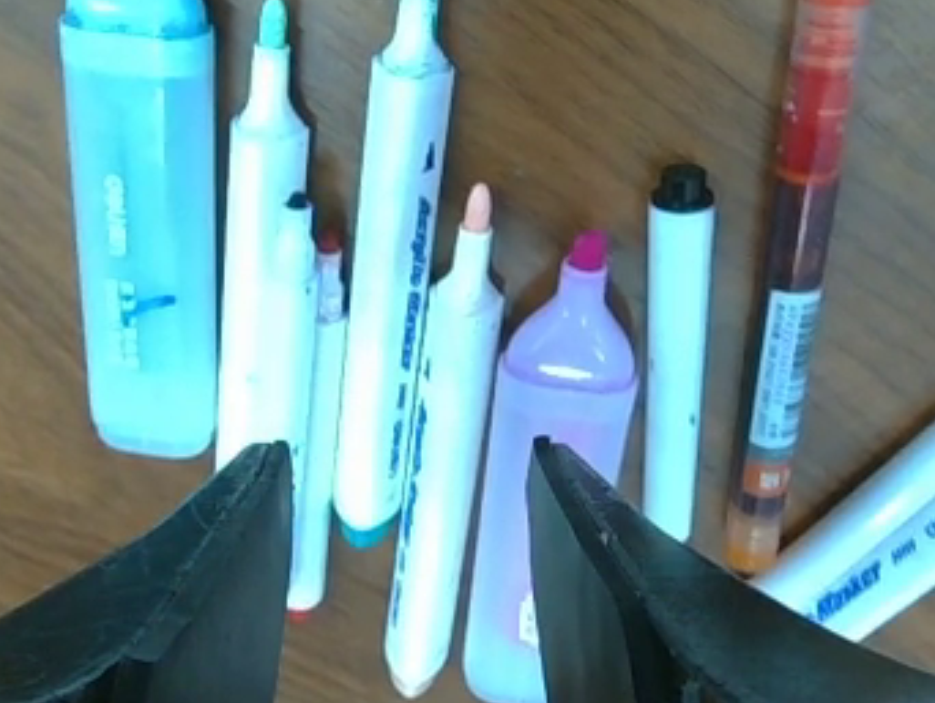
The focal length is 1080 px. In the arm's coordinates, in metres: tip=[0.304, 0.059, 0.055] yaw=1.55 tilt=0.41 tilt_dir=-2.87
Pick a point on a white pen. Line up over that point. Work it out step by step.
White pen: pixel (463, 324)
Spot straight below the gripper: (434, 339)
Gap right in the image ≈ 0.005 m
Gap up in the image ≈ 0.003 m
Image right, in the arm's axes = (cos(yaw), sin(yaw)) = (cos(1.55), sin(1.55)) = (0.021, 1.000)
Image up, in the arm's axes = (-sin(yaw), cos(yaw)) = (-1.000, 0.021)
Move = gap right × image right + gap up × image up = 0.005 × (0.021, 1.000) + 0.003 × (-1.000, 0.021) = (-0.003, 0.005) m
New position = tip + move = (0.304, 0.059) + (-0.003, 0.005) = (0.301, 0.064) m
Length of the move = √((-0.003)² + 0.005²) = 0.006 m
Lined up before the move (within 0.02 m)? 0.006 < 0.02, so yes
